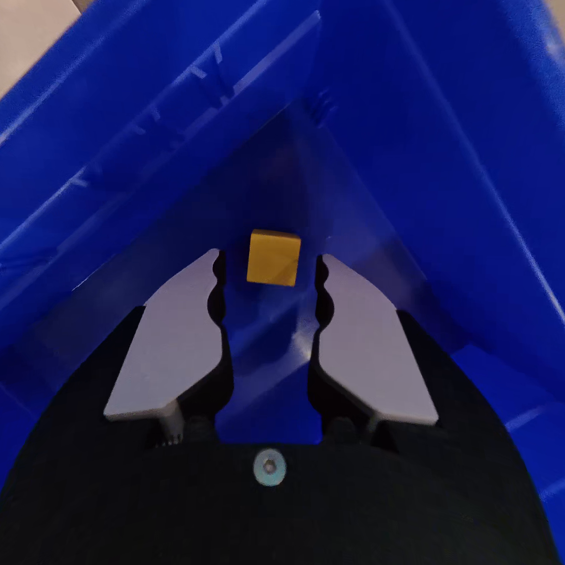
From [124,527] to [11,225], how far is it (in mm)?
84

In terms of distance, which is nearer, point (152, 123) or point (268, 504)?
point (268, 504)

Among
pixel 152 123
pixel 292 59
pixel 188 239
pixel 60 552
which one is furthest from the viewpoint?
pixel 188 239

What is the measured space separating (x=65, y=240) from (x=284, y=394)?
15.4cm

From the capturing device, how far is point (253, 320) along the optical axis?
177 millimetres

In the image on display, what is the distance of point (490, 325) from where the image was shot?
148 millimetres

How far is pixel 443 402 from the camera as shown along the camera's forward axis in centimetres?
6.8

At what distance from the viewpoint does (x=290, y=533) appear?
0.146 feet

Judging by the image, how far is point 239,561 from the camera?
42 mm

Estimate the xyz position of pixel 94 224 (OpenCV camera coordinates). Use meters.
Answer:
(-0.077, -0.024, 0.108)

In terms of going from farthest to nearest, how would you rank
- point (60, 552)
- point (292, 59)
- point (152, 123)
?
point (292, 59) → point (152, 123) → point (60, 552)

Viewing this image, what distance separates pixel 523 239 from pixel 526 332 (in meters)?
0.057

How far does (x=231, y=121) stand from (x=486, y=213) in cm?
10.1

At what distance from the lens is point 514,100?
0.064 m

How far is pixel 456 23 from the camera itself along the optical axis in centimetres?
6.2

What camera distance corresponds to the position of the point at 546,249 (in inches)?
3.39

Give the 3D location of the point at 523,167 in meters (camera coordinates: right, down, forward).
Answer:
(0.061, -0.030, 0.074)

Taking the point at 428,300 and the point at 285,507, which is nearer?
the point at 285,507

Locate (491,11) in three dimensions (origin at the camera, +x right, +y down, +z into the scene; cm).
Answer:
(4.1, -5.4, 5.5)

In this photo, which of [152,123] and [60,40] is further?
[152,123]

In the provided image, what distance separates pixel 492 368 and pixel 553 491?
0.059 m

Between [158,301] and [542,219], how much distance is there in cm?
11.7

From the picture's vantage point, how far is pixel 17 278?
0.106 m
